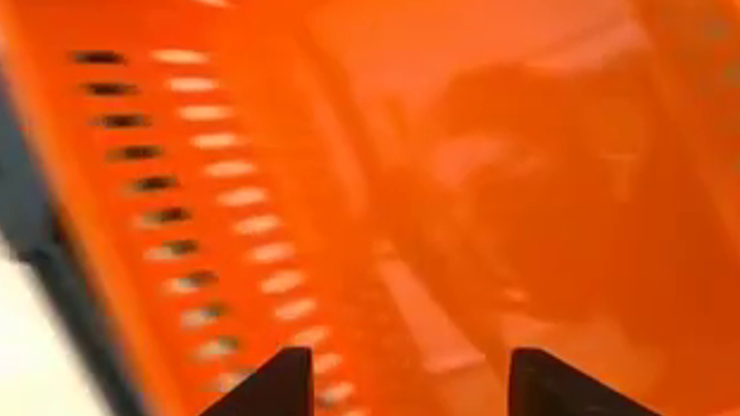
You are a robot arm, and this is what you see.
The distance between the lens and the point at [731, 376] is 16.9 cm.
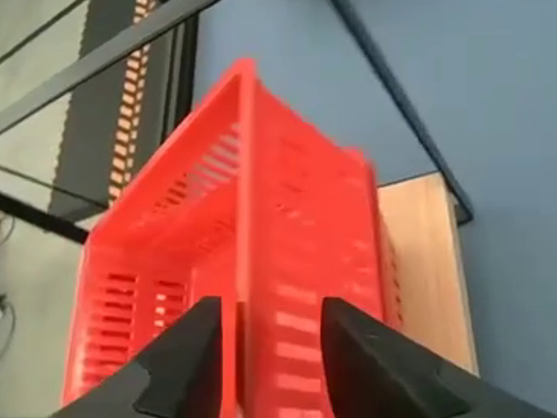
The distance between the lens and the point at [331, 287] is 14.0 cm.
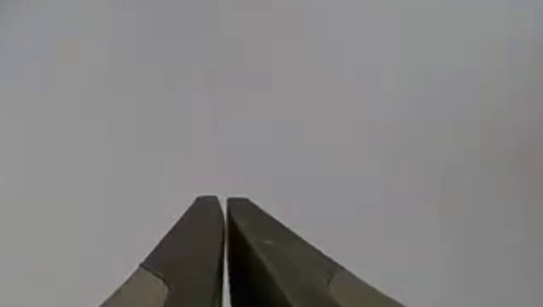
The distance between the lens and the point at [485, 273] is 25.0 cm.
